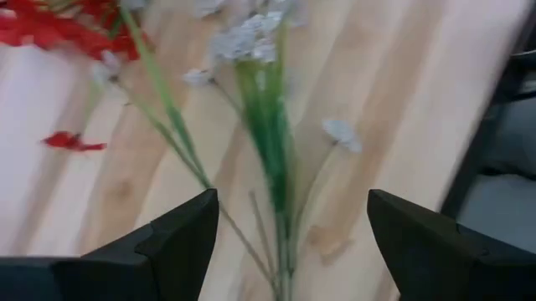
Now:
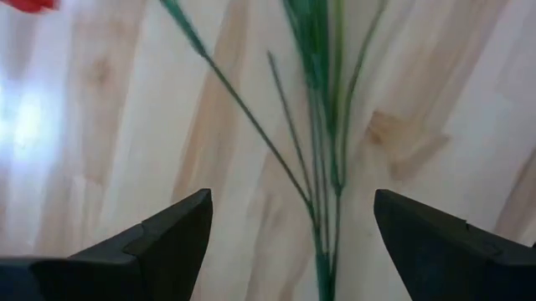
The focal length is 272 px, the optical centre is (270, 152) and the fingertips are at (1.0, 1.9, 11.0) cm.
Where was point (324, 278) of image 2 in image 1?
out of view
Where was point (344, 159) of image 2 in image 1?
[294, 253]
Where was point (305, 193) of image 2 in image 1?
[269, 274]
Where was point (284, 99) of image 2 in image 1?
[258, 215]
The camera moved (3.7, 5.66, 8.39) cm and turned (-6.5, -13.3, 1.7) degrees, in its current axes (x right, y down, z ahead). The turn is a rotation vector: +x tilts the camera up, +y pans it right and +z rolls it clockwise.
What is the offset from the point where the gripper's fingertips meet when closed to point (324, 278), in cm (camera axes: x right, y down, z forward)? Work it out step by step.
In image 1: out of view, so can't triangulate
Estimated depth: about 16.7 cm
Right of the camera = (x - centre x) * depth / focal length = (324 - 270) * 16.7 / 272 = 3.3 cm
Down from the camera = (y - centre y) * depth / focal length = (278 - 152) * 16.7 / 272 = 7.7 cm
From the fingertips = (right, down, depth) - fingertips = (3.3, 7.7, 16.7) - (1.0, 1.9, 11.0) = (2.3, 5.8, 5.7) cm
Between the fingers? no
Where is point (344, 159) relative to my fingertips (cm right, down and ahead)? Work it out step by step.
In image 1: (294, 253)
Lens distortion: small
Corrected for the turn = (294, 253) rotated by (6.5, 13.3, -1.7) degrees = (361, 221)
Parallax in y = 221 - 159 = 62 px
Pixels from centre = 221 - 152 = 69 px
Depth = (focal length * move down - pixels from centre * move ahead) / parallax = (272 * 5.66 - 69 * 8.39) / 62 = (1539.52 - 578.91) / 62 = 960.61 / 62 = 15.5 cm
Right of the camera = (x - centre x) * depth / focal length = (344 - 270) * 15.5 / 272 = 4.2 cm
Down from the camera = (y - centre y) * depth / focal length = (159 - 152) * 15.5 / 272 = 0.4 cm
From the fingertips = (right, down, depth) - fingertips = (4.2, 0.4, 15.5) - (1.0, 1.9, 11.0) = (3.2, -1.5, 4.5) cm
Between the fingers? no
